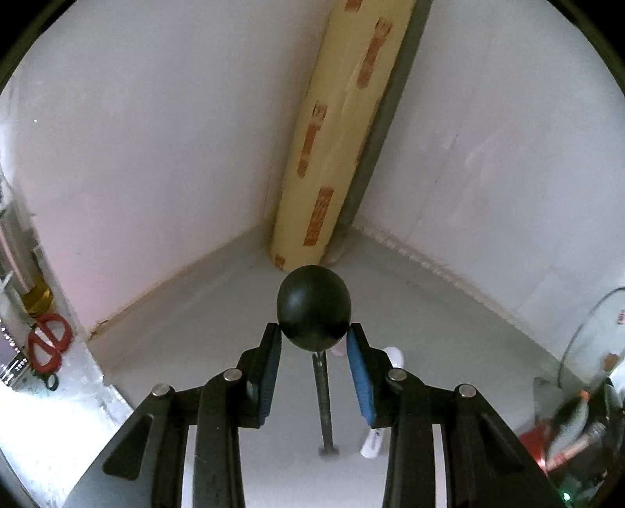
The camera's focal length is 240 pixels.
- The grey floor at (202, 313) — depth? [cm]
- In camera coordinates, the grey floor at (202, 313) has a depth of 25.5 centimeters.
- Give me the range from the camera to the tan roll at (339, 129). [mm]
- The tan roll at (339, 129) is at a depth of 235 millimeters.
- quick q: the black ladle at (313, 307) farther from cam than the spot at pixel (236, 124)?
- No
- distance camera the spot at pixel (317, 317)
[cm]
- Relative to the camera, the spot at pixel (317, 317) sits at a depth of 9.7 centimeters.
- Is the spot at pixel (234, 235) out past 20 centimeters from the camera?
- Yes
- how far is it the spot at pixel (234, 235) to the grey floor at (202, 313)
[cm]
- In the real scene, the spot at pixel (234, 235) and the grey floor at (202, 313) are separated by 11.2 centimeters, point to point.
